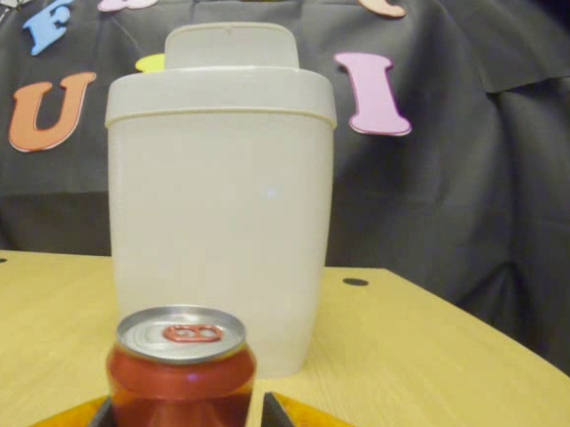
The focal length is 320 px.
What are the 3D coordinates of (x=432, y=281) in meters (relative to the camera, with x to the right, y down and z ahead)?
(0.422, 0.185, 0.777)

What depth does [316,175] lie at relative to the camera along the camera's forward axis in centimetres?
24.2

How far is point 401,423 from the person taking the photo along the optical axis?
182 millimetres

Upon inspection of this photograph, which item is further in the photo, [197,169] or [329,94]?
[329,94]

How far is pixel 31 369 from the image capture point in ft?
0.574

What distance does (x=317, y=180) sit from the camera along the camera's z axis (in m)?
0.242

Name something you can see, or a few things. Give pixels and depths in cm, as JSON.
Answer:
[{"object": "can", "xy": [181, 401], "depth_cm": 8.5}, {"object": "bin", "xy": [218, 207], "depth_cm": 23.5}]

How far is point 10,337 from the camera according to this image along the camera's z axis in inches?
8.61

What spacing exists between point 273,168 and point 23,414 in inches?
11.36

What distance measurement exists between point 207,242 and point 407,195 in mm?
666

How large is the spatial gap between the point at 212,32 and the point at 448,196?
0.708 meters

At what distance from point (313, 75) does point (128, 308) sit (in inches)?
11.11

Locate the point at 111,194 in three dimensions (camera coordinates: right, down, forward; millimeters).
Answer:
(-141, -22, 230)

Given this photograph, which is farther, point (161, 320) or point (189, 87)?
point (189, 87)

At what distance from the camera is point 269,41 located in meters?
0.401

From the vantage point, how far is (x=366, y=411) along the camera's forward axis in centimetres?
20.0

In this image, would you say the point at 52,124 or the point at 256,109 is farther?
the point at 52,124

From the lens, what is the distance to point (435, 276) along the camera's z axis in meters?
0.777
